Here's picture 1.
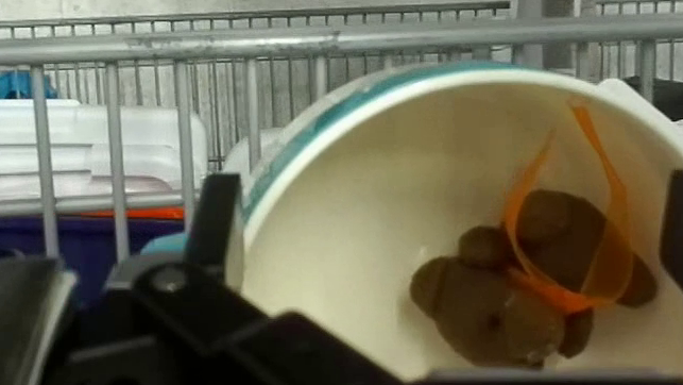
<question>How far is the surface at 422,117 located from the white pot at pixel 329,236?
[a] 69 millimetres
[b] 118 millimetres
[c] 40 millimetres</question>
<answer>c</answer>
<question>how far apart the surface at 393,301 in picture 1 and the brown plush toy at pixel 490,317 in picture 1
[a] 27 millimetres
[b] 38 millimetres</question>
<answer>a</answer>
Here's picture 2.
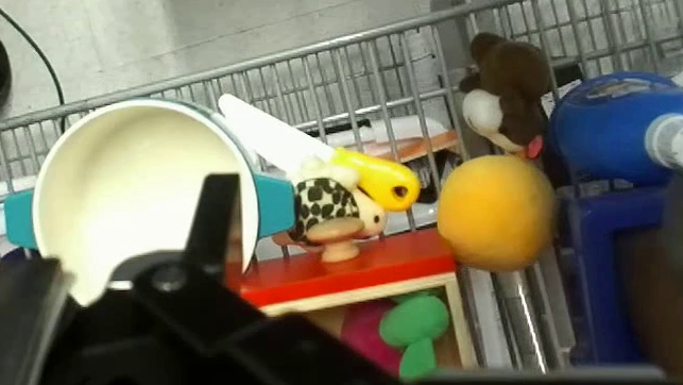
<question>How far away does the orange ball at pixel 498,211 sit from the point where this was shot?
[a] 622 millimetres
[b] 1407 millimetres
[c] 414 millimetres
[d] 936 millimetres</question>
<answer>c</answer>
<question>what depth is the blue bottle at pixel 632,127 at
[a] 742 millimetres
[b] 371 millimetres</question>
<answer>b</answer>
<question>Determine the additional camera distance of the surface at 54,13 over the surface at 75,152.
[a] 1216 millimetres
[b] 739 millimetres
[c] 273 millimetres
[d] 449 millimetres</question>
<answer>b</answer>
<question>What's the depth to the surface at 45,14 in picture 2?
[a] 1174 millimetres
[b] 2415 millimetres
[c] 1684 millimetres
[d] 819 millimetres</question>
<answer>a</answer>
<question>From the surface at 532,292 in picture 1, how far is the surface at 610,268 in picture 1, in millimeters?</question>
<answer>22 millimetres</answer>
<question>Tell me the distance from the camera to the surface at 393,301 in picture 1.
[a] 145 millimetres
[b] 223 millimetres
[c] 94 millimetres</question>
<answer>b</answer>
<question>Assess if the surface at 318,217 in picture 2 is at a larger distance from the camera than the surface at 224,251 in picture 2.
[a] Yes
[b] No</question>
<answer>a</answer>
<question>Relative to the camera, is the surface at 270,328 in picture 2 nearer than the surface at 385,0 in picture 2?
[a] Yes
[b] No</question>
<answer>a</answer>
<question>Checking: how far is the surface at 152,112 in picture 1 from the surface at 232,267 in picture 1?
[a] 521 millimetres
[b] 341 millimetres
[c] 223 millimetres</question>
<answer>a</answer>
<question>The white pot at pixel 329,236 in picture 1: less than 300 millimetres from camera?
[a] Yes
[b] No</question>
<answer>a</answer>
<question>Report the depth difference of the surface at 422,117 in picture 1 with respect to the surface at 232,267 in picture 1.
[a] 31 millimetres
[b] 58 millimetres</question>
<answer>b</answer>
